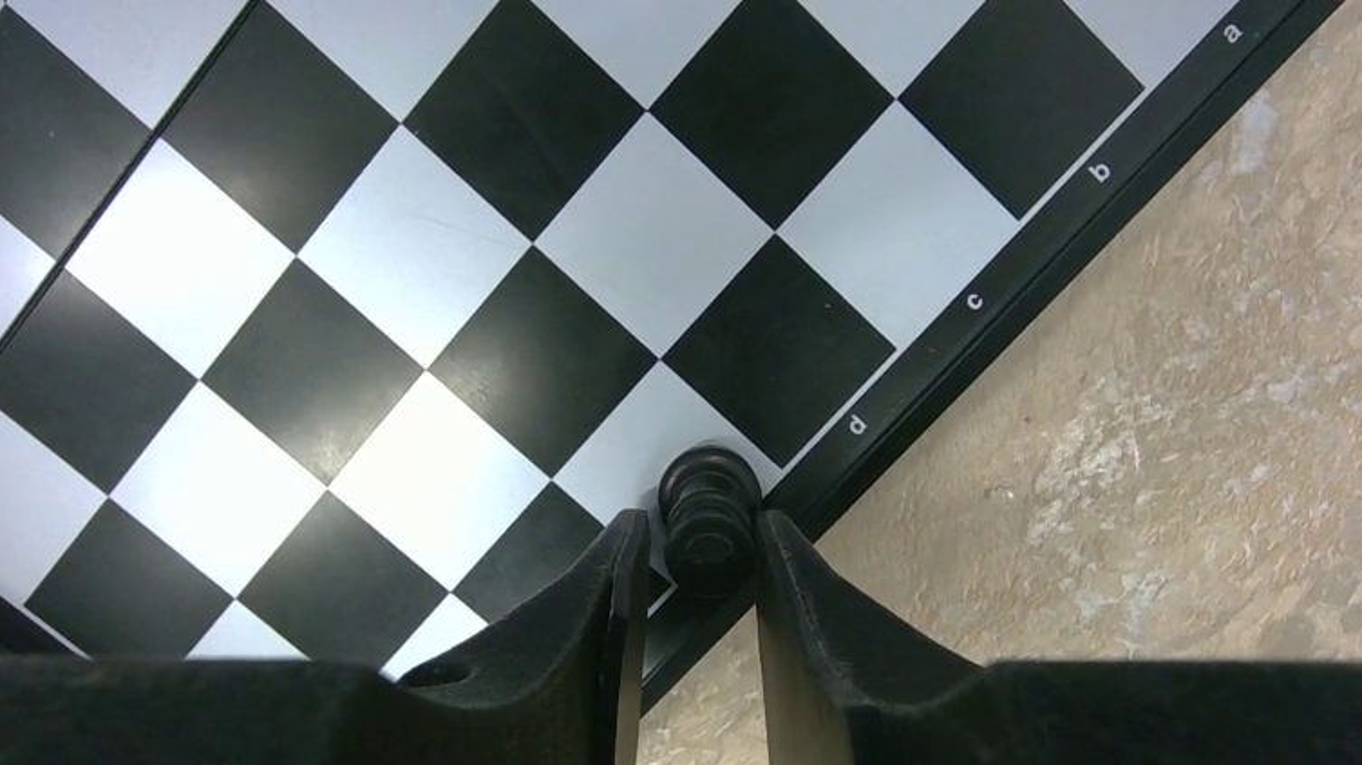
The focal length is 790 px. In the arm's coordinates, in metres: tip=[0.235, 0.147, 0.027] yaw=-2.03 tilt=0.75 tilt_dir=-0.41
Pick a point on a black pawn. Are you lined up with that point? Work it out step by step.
Black pawn: at (708, 489)
Spot straight below the gripper: (700, 527)
Offset right in the image ≈ 0.001 m
Offset up in the image ≈ 0.008 m
Image right, in the arm's axes = (cos(yaw), sin(yaw)) = (cos(-2.03), sin(-2.03)) = (-0.443, -0.896)
Image up, in the arm's axes = (-sin(yaw), cos(yaw)) = (0.896, -0.443)
Move = offset right × image right + offset up × image up = 0.001 × (-0.443, -0.896) + 0.008 × (0.896, -0.443) = (0.007, -0.004) m
Goal = tip + move = (0.235, 0.147) + (0.007, -0.004) = (0.242, 0.143) m
Distance to move = √(0.007² + (-0.004)²) = 0.008 m
Lined up (within 0.02 m)? 0.008 < 0.02, so yes
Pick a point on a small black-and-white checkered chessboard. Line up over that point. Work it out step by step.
Small black-and-white checkered chessboard: at (387, 261)
Spot straight below the gripper: (700, 527)
Offset right in the image ≈ -0.058 m
Offset up in the image ≈ 0.050 m
Image right, in the arm's axes = (cos(yaw), sin(yaw)) = (cos(-2.03), sin(-2.03)) = (-0.443, -0.896)
Image up, in the arm's axes = (-sin(yaw), cos(yaw)) = (0.896, -0.443)
Move = offset right × image right + offset up × image up = -0.058 × (-0.443, -0.896) + 0.050 × (0.896, -0.443) = (0.070, 0.030) m
Goal = tip + move = (0.235, 0.147) + (0.070, 0.030) = (0.305, 0.177) m
Distance to move = √(0.070² + 0.030²) = 0.076 m
Already lined up (within 0.02 m)? 0.076 ≥ 0.02, so no
